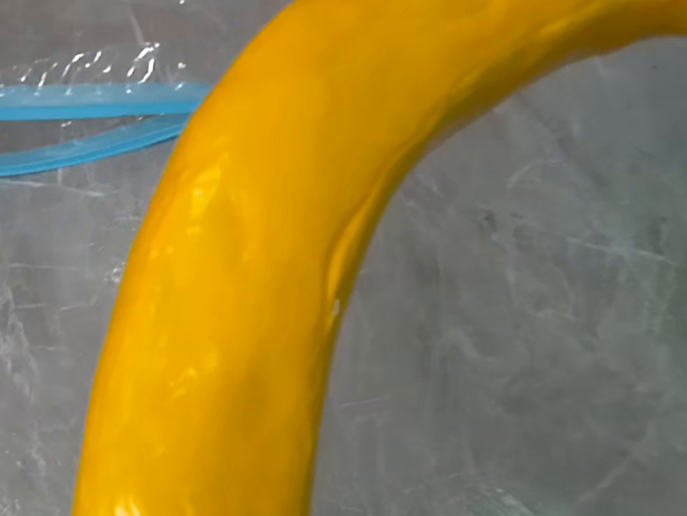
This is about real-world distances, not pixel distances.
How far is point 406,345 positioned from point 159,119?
5.18 inches

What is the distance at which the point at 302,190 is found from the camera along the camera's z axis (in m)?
0.08

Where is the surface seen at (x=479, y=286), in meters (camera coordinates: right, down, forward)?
(0.044, 0.010, 0.239)

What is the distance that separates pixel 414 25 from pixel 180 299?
0.153 feet

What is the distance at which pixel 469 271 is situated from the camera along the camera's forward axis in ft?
0.79

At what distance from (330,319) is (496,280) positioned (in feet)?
0.56

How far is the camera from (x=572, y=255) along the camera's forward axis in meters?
0.24

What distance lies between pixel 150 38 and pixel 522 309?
0.600ft

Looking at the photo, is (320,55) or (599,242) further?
(599,242)

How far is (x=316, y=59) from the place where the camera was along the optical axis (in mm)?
84

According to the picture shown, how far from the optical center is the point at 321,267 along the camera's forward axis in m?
0.08

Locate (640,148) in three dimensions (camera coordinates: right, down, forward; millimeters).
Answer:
(98, -33, 259)

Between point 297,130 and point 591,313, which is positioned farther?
point 591,313

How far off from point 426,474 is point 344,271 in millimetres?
151

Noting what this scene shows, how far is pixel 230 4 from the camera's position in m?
0.28

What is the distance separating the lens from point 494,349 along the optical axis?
0.23 metres

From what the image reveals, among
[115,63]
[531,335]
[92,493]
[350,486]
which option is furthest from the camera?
[115,63]

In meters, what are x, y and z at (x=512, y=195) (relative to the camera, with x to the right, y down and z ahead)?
(0.056, -0.019, 0.252)

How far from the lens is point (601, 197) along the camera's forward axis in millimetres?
252

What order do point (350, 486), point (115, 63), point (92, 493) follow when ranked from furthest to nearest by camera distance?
1. point (115, 63)
2. point (350, 486)
3. point (92, 493)

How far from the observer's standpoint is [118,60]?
10.74 inches

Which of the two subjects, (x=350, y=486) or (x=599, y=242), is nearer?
(x=350, y=486)
